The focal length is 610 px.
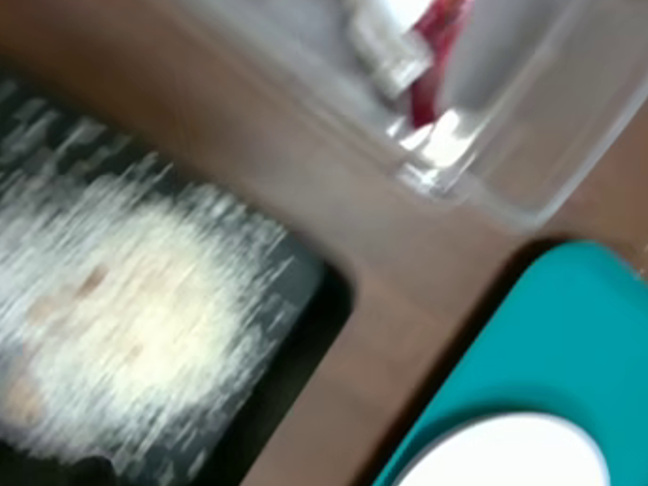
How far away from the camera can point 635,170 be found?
39.3 centimetres

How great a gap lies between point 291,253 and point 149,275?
0.247 ft

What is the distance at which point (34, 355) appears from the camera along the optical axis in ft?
1.109

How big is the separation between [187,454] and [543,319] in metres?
0.243

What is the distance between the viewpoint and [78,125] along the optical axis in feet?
1.049

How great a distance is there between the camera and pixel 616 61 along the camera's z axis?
0.964 feet

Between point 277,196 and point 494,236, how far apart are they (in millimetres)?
139

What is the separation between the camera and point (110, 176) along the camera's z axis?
32.7 cm

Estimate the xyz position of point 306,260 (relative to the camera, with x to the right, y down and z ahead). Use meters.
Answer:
(-0.009, 0.011, 0.358)

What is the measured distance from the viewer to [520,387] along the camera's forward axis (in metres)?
0.411

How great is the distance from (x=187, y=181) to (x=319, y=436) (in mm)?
176

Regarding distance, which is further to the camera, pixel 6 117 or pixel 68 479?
pixel 6 117

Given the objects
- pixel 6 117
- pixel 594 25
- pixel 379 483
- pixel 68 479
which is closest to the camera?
pixel 68 479

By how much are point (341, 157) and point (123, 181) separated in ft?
0.373

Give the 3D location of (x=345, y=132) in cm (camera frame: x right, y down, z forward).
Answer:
(1.3, -6.1, 34.6)

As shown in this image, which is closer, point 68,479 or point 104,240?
point 68,479

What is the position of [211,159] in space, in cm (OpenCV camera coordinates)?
(-5.7, -4.4, 33.6)

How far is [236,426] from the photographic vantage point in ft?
1.221

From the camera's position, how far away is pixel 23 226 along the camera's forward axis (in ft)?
1.063

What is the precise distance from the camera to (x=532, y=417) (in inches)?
15.50

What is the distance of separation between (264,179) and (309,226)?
0.036 meters

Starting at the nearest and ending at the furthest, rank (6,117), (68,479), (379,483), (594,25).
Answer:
(68,479) < (6,117) < (594,25) < (379,483)

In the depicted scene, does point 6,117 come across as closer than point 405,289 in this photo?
Yes
